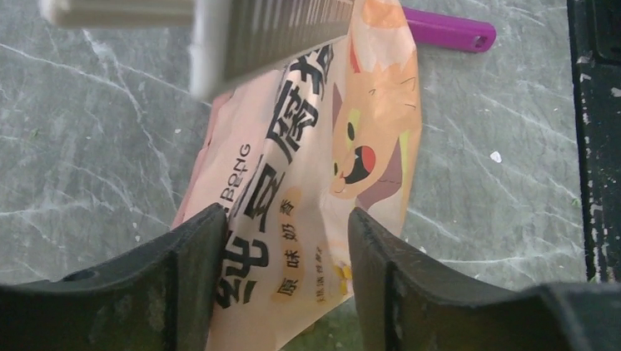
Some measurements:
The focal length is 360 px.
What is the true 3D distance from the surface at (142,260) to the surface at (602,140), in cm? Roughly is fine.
38 cm

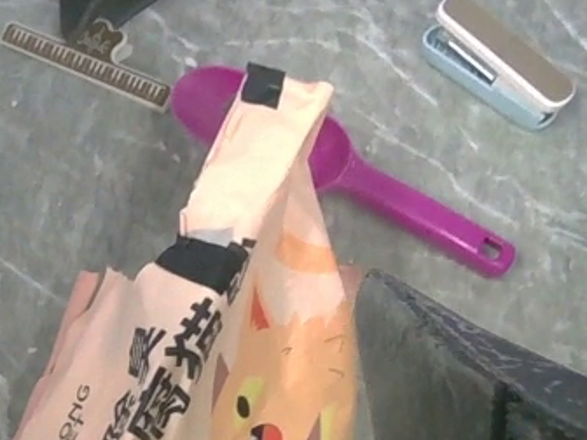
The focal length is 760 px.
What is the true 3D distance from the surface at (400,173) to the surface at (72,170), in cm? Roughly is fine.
22 cm

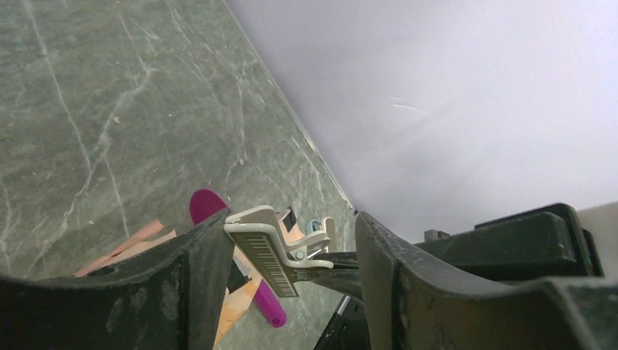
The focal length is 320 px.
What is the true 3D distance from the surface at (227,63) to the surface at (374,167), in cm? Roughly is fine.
38 cm

